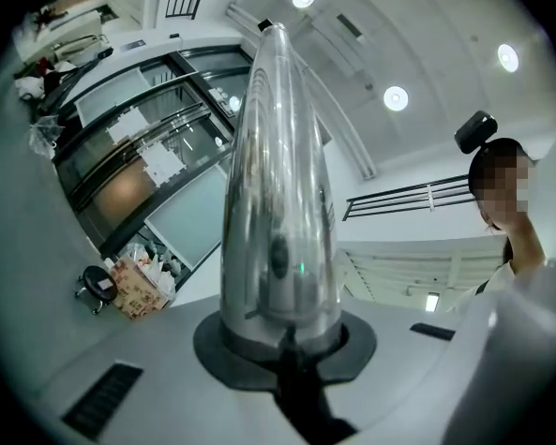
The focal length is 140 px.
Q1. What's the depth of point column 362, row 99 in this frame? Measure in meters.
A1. 2.48

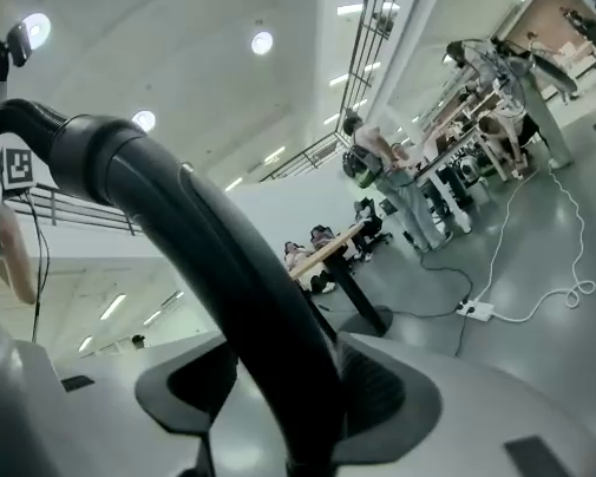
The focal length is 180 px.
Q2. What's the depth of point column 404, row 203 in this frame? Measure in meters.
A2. 1.78

